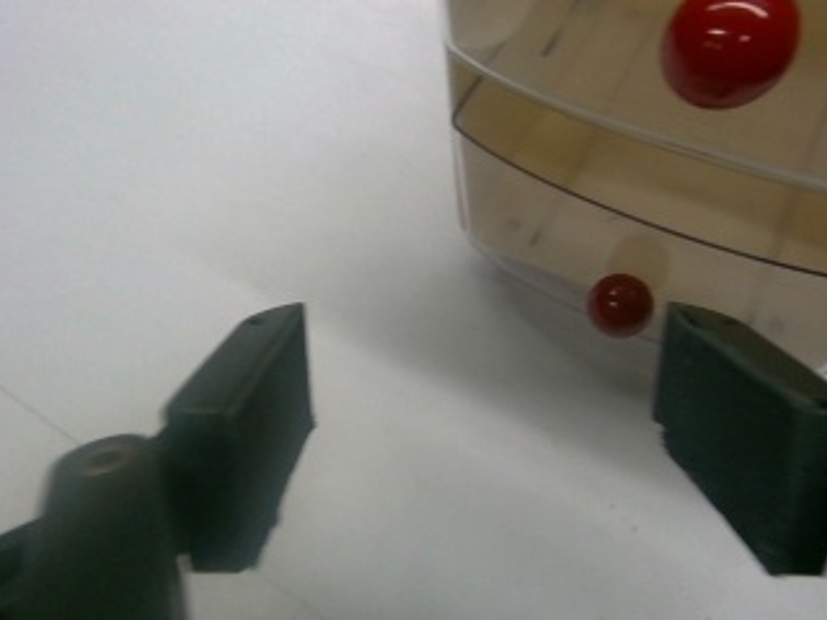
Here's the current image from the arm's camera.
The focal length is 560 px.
Operator: The small knob @ <621, 303>: how wide?
(a) 1.7 cm
(b) 6.8 cm
(c) 13.8 cm
(d) 3.4 cm
Robot: (a) 1.7 cm
Operator: Estimate the real-world distance between the box @ <714, 169> and the small knob @ <621, 303>.
(a) 10.0 cm
(b) 2.3 cm
(c) 3.7 cm
(d) 6.1 cm
Robot: (a) 10.0 cm
